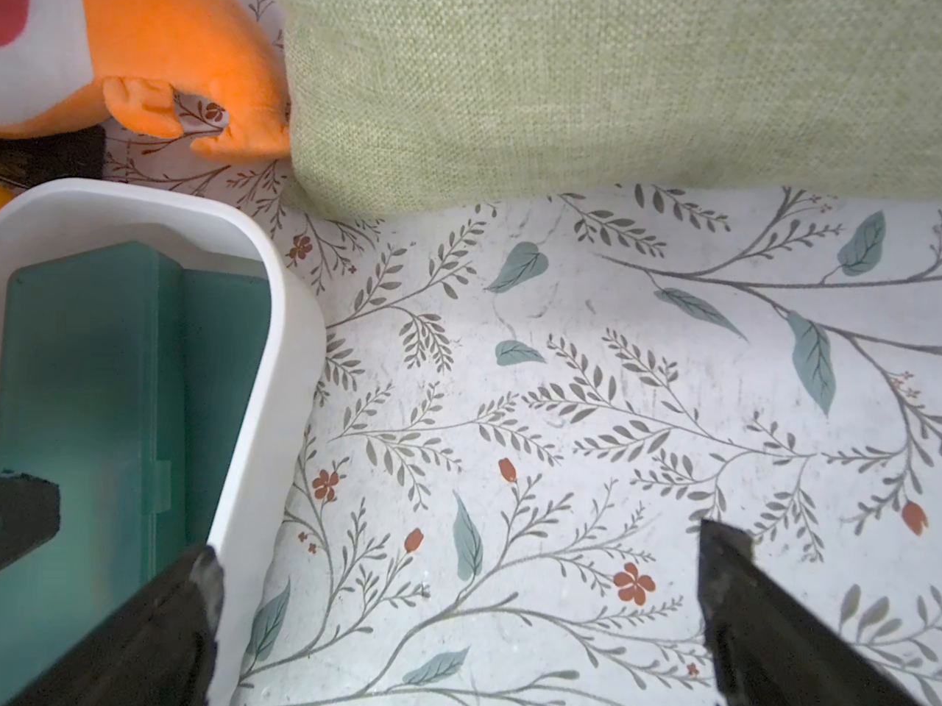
**40 centimetres forward along the gripper axis — would that still leave it short of the orange plush? Reply YES or NO.**
NO

**how much up/down does the arm need to go, in the gripper frame, to face the orange plush straight on**
Looks like 9.0 centimetres up.

**How far left/right must the TCP travel to sit in line with the orange plush?**
Close to 20.9 centimetres to the left.

